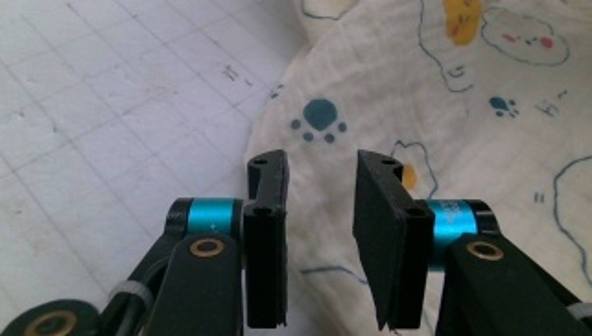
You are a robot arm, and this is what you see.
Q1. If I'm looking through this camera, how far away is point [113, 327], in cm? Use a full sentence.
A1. The picture puts point [113, 327] at a depth of 5.7 cm.

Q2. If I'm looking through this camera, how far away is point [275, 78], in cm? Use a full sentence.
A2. The picture puts point [275, 78] at a depth of 18.2 cm.

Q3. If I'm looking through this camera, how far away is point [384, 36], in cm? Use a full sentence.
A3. The picture puts point [384, 36] at a depth of 16.4 cm.

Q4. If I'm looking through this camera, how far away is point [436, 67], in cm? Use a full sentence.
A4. The picture puts point [436, 67] at a depth of 18.2 cm.

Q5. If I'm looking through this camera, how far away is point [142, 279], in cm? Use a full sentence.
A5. The picture puts point [142, 279] at a depth of 6.7 cm.

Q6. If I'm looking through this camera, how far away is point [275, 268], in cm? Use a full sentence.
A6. The picture puts point [275, 268] at a depth of 7.5 cm.

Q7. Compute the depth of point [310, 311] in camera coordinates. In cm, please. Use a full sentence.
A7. The distance from the camera to point [310, 311] is 11.7 cm.

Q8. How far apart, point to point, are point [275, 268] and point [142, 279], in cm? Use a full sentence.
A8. The estimated distance from point [142, 279] to point [275, 268] is 2.3 cm.

